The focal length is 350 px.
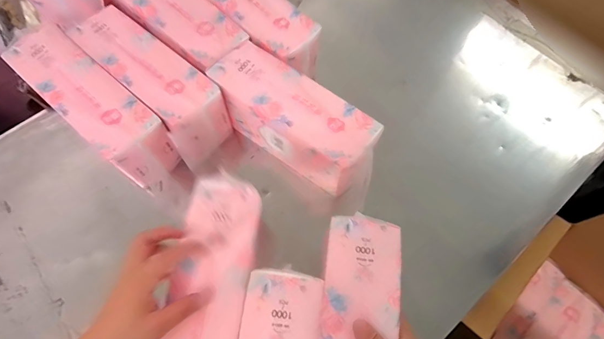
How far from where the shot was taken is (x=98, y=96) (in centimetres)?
48.4

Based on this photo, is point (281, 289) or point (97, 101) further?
point (97, 101)

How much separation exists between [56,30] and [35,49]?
41 mm

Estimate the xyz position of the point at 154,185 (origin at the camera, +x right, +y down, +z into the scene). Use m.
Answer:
(-0.235, 0.026, 0.553)

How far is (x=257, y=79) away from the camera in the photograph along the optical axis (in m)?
0.502

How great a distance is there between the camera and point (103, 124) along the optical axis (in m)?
0.468

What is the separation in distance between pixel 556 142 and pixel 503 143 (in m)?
0.096

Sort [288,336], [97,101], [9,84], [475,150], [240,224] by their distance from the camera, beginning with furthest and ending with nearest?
[9,84], [475,150], [97,101], [240,224], [288,336]

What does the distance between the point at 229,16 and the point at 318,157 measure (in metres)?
0.274

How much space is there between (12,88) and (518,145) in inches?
54.90

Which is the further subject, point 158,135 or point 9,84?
point 9,84

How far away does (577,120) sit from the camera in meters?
0.628

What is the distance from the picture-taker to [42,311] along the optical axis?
0.497 m

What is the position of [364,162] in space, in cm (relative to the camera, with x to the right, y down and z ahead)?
(8.5, -1.0, 47.6)

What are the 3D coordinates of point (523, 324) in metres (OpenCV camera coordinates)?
(0.401, 0.280, 0.640)

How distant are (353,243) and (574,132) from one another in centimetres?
49.0

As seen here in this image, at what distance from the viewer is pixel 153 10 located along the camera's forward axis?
53.8cm

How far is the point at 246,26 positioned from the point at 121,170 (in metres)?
0.286

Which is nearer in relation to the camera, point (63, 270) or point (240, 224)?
point (240, 224)

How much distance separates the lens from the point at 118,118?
0.473m

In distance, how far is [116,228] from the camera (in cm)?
54.1

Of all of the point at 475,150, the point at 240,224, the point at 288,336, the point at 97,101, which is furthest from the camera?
the point at 475,150

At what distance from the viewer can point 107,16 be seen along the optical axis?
1.760 feet
